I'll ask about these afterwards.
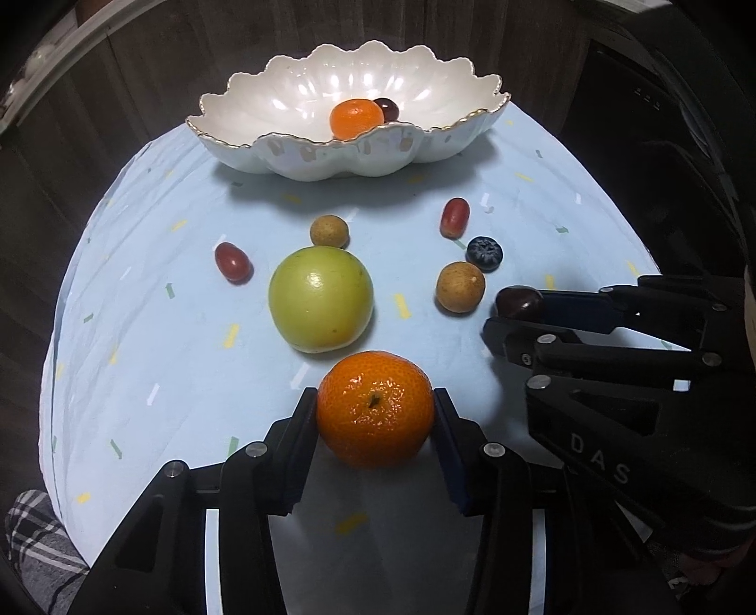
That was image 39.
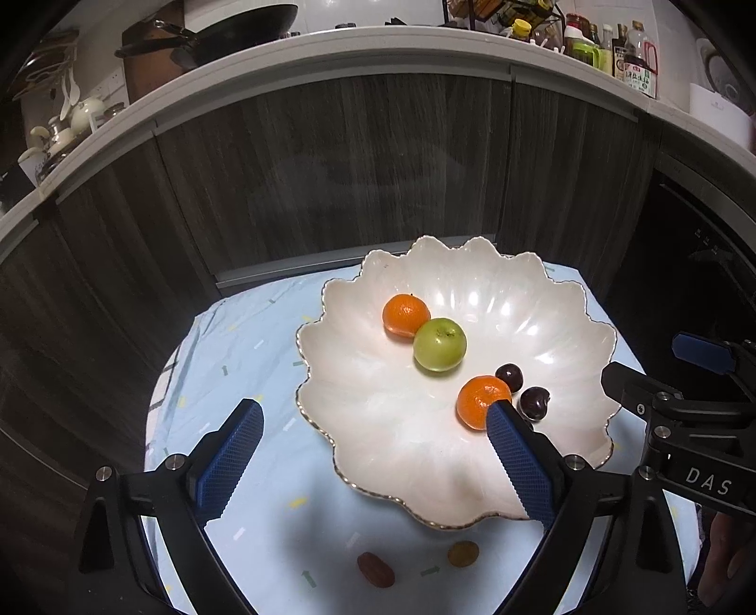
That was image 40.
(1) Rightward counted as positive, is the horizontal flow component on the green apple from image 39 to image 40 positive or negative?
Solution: positive
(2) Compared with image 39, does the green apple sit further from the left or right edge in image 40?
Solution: left
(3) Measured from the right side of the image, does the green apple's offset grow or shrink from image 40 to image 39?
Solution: grow
